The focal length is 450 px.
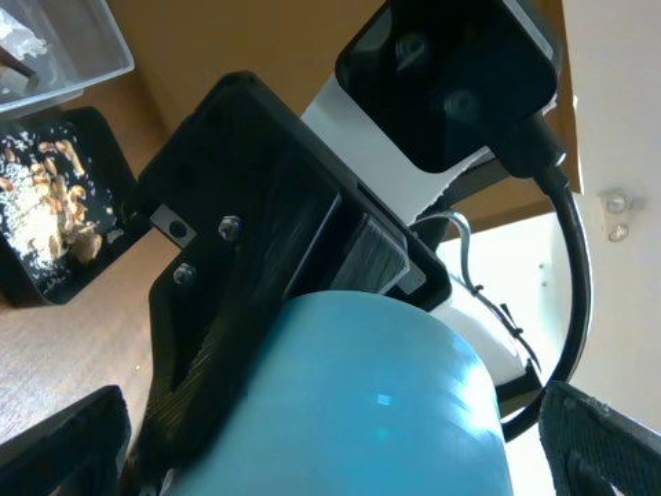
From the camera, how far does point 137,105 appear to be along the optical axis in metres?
0.801

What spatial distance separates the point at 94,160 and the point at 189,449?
2.180 feet

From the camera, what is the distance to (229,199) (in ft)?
0.454

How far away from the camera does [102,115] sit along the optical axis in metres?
0.692

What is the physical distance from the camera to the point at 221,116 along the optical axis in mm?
126

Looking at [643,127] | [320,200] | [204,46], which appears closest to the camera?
[320,200]

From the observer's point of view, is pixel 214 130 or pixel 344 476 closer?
pixel 344 476

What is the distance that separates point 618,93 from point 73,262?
9.335ft

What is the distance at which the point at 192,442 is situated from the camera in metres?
0.074

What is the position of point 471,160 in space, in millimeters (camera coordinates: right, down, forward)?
(40, -25, 125)

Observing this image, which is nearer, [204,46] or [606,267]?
[204,46]

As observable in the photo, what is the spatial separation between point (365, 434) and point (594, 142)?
2.998 metres

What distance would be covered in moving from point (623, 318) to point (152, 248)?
3.169 m

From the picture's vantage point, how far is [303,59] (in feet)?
2.610

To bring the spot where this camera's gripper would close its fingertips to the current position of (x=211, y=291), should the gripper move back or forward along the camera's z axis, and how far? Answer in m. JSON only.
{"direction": "forward", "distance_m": 0.033}

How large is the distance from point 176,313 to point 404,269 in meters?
0.062

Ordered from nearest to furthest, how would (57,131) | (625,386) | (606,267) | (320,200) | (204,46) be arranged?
(320,200)
(57,131)
(204,46)
(606,267)
(625,386)

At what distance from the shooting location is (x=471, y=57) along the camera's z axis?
10.8 centimetres

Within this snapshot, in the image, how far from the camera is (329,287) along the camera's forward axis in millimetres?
105

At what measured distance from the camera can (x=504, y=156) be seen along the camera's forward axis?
123 mm

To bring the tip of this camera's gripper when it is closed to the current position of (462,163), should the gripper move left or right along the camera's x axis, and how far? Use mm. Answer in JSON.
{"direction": "right", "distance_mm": 37}

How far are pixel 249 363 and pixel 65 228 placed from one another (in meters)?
0.548

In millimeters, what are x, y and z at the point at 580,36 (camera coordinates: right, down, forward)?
(1352, -1143, 2377)

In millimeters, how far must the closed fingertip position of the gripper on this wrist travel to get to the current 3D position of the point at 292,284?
28

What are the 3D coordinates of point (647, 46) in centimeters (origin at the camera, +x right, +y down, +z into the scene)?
(169.9, -108.0, 234.3)

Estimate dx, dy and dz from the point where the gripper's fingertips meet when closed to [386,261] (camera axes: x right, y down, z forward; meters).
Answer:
(0.014, -0.030, 0.024)

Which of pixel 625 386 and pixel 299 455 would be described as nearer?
pixel 299 455
